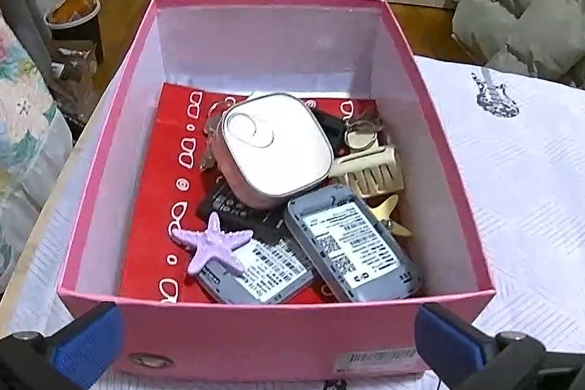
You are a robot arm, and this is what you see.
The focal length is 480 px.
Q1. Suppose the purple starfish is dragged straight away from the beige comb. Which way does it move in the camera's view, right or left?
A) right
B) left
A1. B) left

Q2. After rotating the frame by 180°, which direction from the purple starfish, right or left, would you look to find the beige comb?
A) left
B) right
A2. A) left

